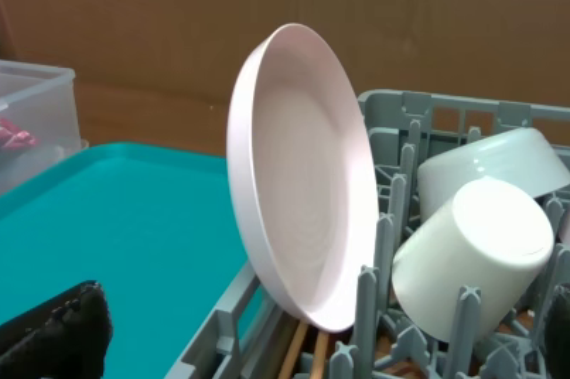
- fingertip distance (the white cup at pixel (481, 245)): 0.16 m
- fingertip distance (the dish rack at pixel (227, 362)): 0.14 m
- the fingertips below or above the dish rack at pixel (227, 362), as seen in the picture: above
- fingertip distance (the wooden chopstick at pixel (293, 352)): 0.20 m
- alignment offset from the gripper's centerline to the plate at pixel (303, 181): 0.02 m left, 0.08 m down
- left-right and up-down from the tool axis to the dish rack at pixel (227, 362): 0.04 m left, 0.11 m down
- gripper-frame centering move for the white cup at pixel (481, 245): 0.08 m right, 0.07 m down
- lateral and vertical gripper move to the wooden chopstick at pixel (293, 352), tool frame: 0.02 m left, 0.15 m down
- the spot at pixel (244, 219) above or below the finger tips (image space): above
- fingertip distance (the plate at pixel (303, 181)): 0.21 m
